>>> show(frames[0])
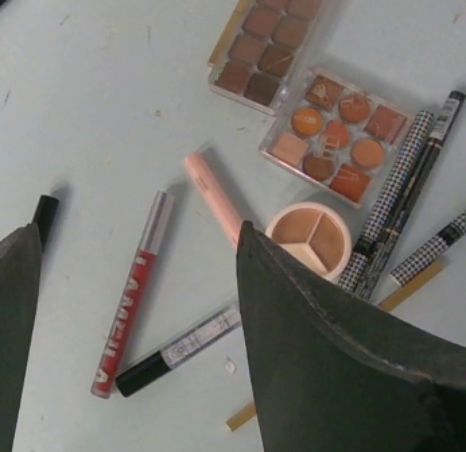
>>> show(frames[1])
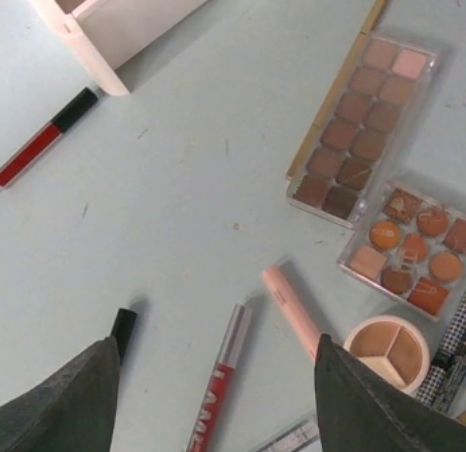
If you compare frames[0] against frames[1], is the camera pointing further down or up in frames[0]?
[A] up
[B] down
[B]
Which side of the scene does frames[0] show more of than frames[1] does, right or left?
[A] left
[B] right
[B]
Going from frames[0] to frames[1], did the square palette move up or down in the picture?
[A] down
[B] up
[A]
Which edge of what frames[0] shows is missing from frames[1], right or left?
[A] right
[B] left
[A]
